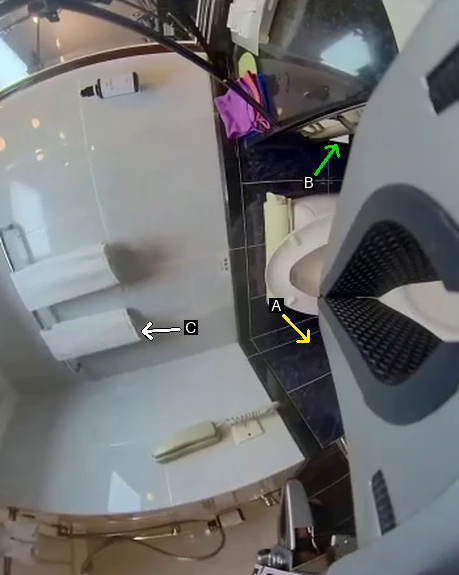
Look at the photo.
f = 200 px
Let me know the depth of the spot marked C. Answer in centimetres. In this image, the depth of the spot marked C is roughly 75.0 centimeters.
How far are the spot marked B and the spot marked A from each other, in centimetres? The 3D distance between the spot marked B and the spot marked A comes to 89.5 centimeters.
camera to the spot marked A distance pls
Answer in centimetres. The spot marked A sits 90.4 centimeters from the camera.
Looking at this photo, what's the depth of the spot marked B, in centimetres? The spot marked B lies at roughly 69.1 centimeters from the camera.
